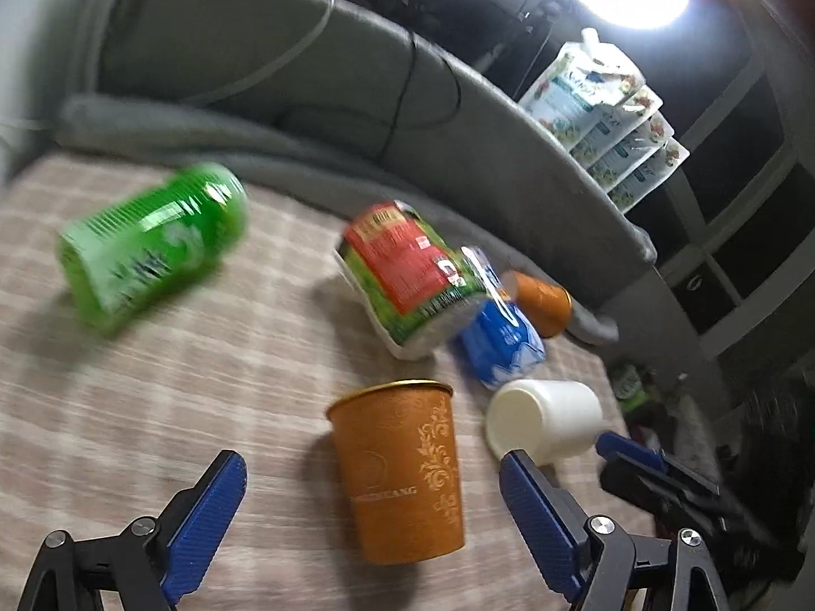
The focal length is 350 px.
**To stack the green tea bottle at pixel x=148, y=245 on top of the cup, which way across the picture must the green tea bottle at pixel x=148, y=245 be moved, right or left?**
Right

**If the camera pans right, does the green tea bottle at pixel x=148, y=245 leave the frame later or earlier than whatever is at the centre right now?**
Earlier

